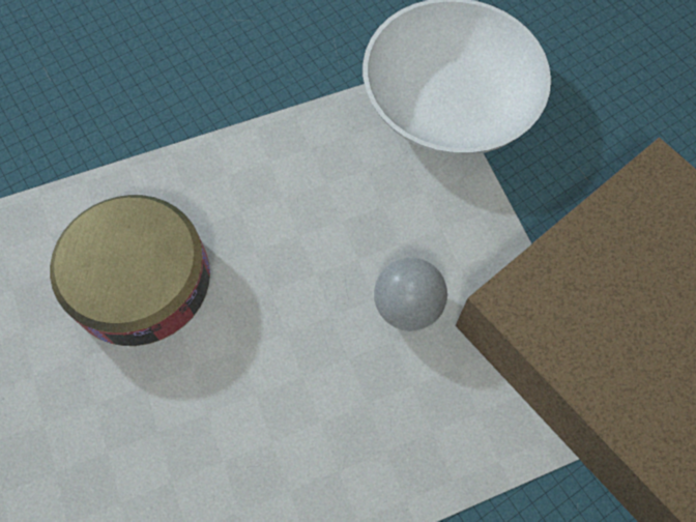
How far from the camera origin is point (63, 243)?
0.415 metres

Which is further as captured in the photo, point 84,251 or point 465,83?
point 465,83

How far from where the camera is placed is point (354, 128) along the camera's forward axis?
0.486m

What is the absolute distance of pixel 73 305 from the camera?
0.400 m

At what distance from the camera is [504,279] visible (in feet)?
1.278

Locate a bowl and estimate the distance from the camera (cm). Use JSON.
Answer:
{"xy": [456, 76], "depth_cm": 49.9}

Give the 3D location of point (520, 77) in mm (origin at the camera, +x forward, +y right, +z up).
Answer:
(487, 117, 125)

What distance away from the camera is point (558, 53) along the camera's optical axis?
51.3cm

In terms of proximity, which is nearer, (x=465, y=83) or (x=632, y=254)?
(x=632, y=254)

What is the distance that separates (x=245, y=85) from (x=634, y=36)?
11.15 inches

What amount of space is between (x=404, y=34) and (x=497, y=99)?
78 mm

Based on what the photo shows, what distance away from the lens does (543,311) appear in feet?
1.255

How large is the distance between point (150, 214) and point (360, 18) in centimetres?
22.0

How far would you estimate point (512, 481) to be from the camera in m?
0.397

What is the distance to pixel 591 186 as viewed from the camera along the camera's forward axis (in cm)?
47.1

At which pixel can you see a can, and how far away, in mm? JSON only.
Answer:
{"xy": [131, 270], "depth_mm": 408}

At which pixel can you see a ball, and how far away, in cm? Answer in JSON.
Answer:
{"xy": [410, 294], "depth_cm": 39.6}

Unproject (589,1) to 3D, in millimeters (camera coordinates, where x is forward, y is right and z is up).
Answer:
(532, 181, 194)

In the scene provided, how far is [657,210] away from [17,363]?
0.378m
